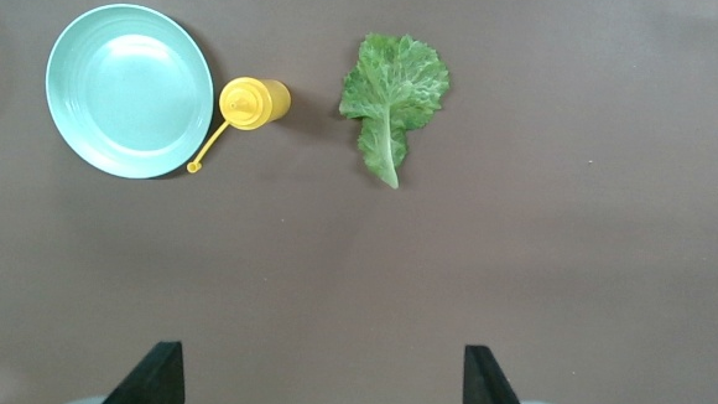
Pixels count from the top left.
To crop this photo so the green lettuce leaf is cut out but the yellow squeeze bottle at x=251, y=103 stays in, which side should be trimmed: right or left? right
If the image is rotated 180 degrees, which side of the yellow squeeze bottle at x=251, y=103 does the green lettuce leaf end up on: left or right? left
